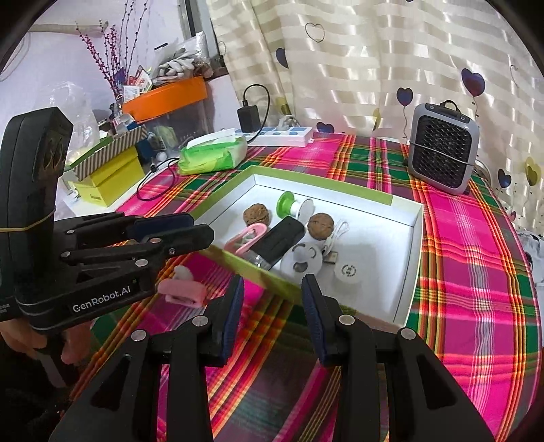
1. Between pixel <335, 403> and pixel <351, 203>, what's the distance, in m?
It comes to 0.213 m.
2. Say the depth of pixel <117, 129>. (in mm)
Looks like 504 mm.
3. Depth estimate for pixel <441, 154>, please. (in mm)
About 221 mm from the camera.
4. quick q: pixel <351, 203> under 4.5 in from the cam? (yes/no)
no
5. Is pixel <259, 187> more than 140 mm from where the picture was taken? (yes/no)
yes
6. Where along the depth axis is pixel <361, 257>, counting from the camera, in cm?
That's 19.3 cm.
